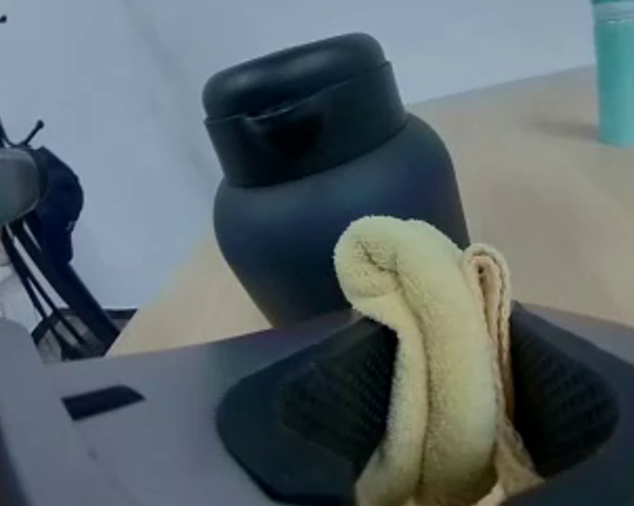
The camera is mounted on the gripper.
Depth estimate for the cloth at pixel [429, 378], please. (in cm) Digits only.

9.0

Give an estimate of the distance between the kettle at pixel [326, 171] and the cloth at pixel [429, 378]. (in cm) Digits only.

8.2

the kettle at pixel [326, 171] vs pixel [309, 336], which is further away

kettle at pixel [326, 171]

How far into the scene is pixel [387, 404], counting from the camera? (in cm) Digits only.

10.2

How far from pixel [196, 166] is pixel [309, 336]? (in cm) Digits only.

131.2

